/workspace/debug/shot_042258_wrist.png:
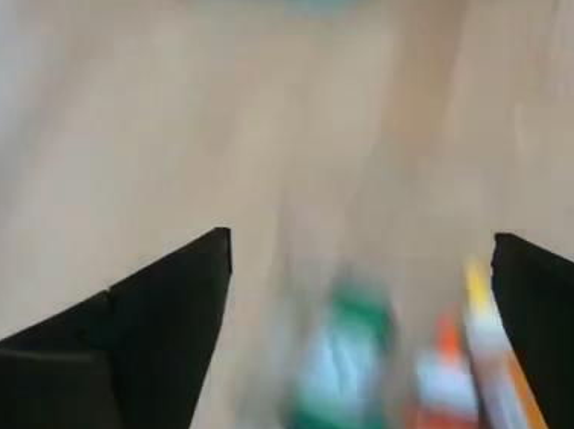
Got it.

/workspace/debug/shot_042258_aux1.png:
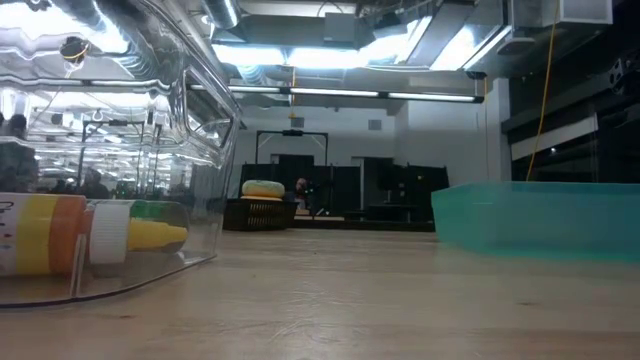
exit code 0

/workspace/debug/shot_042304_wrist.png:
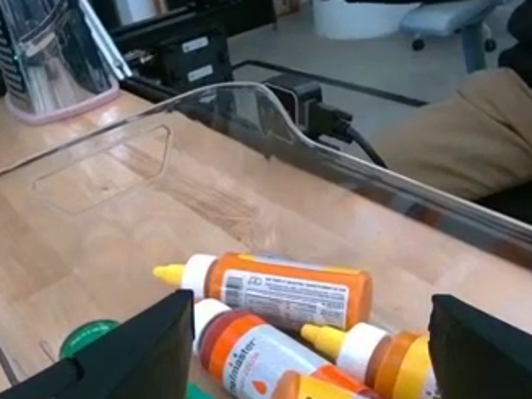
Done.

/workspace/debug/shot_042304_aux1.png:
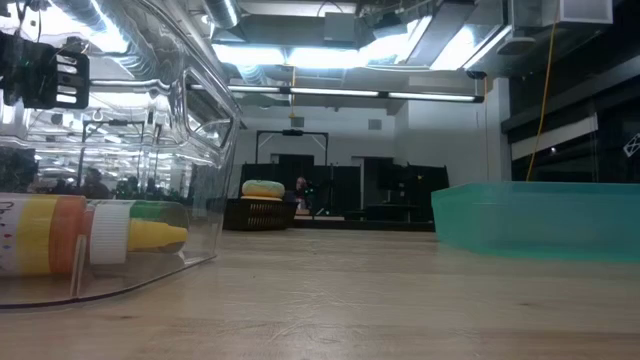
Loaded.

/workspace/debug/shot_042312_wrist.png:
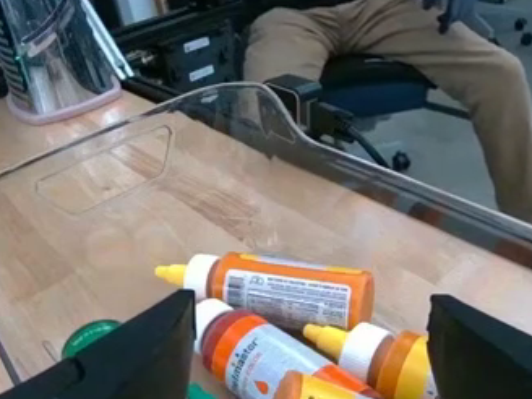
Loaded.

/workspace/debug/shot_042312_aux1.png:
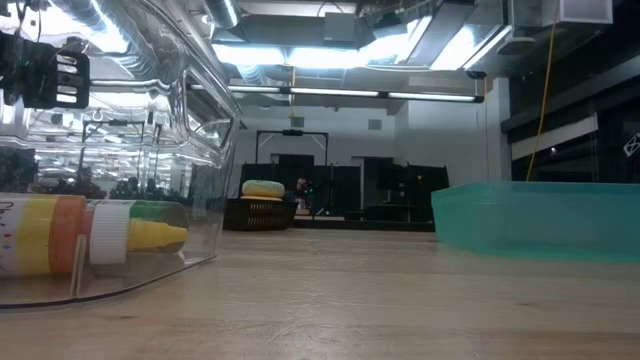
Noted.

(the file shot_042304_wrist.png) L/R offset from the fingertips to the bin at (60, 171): left 0.20m
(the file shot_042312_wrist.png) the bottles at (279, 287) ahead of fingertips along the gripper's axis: 0.14m
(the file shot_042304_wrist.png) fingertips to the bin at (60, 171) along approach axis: 0.38m
